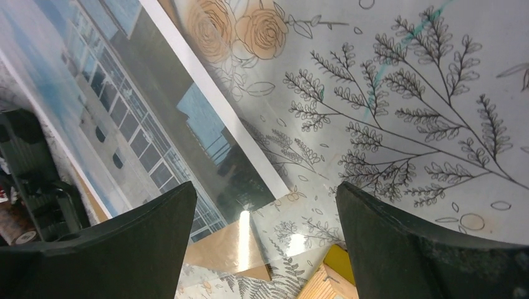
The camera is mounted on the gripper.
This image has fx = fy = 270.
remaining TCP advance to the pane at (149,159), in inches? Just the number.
2.9

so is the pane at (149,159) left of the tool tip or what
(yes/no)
yes

